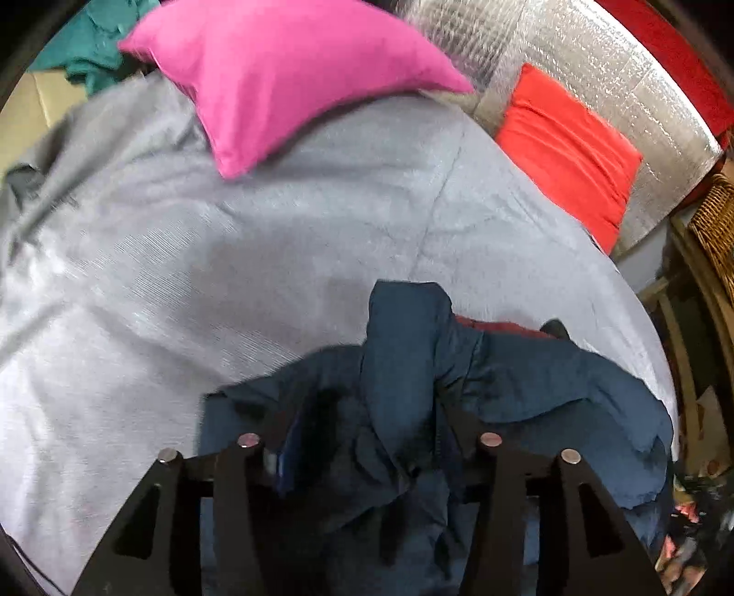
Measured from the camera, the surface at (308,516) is 8 cm away.
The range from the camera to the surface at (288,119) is 19 cm.
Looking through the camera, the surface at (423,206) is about 29 cm away.
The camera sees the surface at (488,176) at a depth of 32 cm.
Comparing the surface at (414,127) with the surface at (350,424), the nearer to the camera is the surface at (350,424).
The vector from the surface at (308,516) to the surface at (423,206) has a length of 29 cm.
